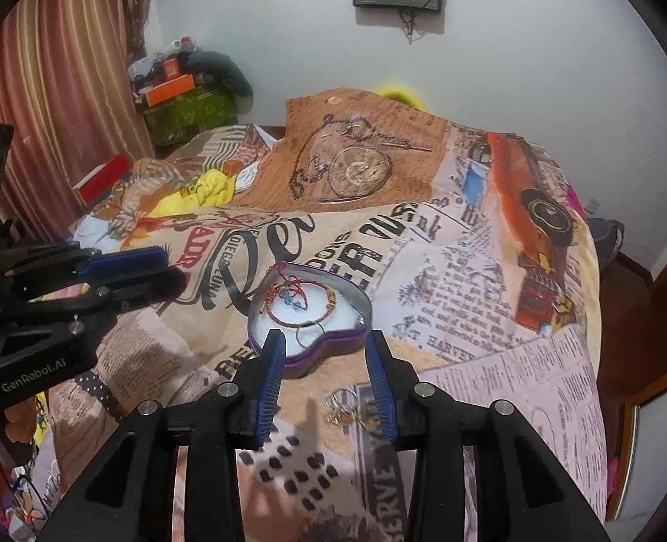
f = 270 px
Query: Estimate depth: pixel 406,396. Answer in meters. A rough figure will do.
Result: Estimated at 0.08 m.
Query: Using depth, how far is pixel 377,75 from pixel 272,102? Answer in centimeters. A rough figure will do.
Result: About 67 cm, straight-line.
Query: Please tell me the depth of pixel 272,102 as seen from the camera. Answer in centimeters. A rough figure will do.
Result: The depth is 139 cm.
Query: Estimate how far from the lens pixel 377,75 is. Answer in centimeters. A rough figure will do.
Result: Around 108 cm.
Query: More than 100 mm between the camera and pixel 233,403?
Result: No.
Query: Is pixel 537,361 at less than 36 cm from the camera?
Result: Yes.
